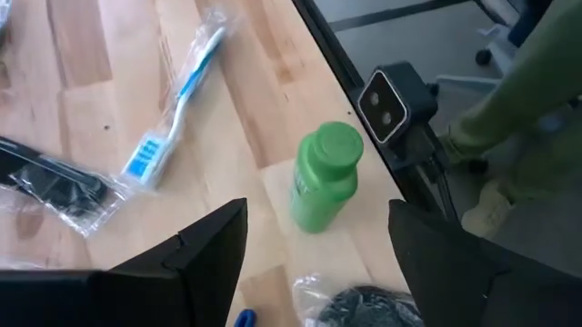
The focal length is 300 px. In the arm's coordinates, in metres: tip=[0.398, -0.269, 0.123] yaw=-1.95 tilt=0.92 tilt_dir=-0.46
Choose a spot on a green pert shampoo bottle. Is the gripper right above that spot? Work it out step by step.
Green pert shampoo bottle: pixel (325, 177)
Spot straight below the gripper: (293, 276)
Error right in the picture ≈ 0.006 m
Error up in the picture ≈ 0.024 m
Picture right, in the arm's axes = (cos(yaw), sin(yaw)) = (cos(-1.95), sin(-1.95)) = (-0.370, -0.929)
Picture up, in the arm's axes = (-sin(yaw), cos(yaw)) = (0.929, -0.370)
Move = error right * picture right + error up * picture up = 0.006 * (-0.370, -0.929) + 0.024 * (0.929, -0.370) = (0.020, -0.014) m
Target = tip + move = (0.398, -0.269) + (0.020, -0.014) = (0.418, -0.283) m
Length of the move = sqrt(0.020^2 + (-0.014)^2) = 0.024 m
Lined up (within 0.02 m)? 0.024 >= 0.02, so no
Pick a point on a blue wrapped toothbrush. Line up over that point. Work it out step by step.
Blue wrapped toothbrush: pixel (173, 100)
Spot straight below the gripper: (293, 276)
Error right in the picture ≈ -0.103 m
Error up in the picture ≈ 0.137 m
Picture right, in the arm's axes = (cos(yaw), sin(yaw)) = (cos(-1.95), sin(-1.95)) = (-0.370, -0.929)
Picture up, in the arm's axes = (-sin(yaw), cos(yaw)) = (0.929, -0.370)
Move = error right * picture right + error up * picture up = -0.103 * (-0.370, -0.929) + 0.137 * (0.929, -0.370) = (0.165, 0.045) m
Target = tip + move = (0.398, -0.269) + (0.165, 0.045) = (0.563, -0.224) m
Length of the move = sqrt(0.165^2 + 0.045^2) = 0.171 m
Lined up before moving (within 0.02 m)? 0.171 >= 0.02, so no
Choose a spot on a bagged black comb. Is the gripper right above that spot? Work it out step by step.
Bagged black comb: pixel (50, 182)
Spot straight below the gripper: (293, 276)
Error right in the picture ≈ -0.170 m
Error up in the picture ≈ 0.057 m
Picture right, in the arm's axes = (cos(yaw), sin(yaw)) = (cos(-1.95), sin(-1.95)) = (-0.370, -0.929)
Picture up, in the arm's axes = (-sin(yaw), cos(yaw)) = (0.929, -0.370)
Move = error right * picture right + error up * picture up = -0.170 * (-0.370, -0.929) + 0.057 * (0.929, -0.370) = (0.116, 0.137) m
Target = tip + move = (0.398, -0.269) + (0.116, 0.137) = (0.514, -0.132) m
Length of the move = sqrt(0.116^2 + 0.137^2) = 0.180 m
Lined up (within 0.02 m)? 0.180 >= 0.02, so no
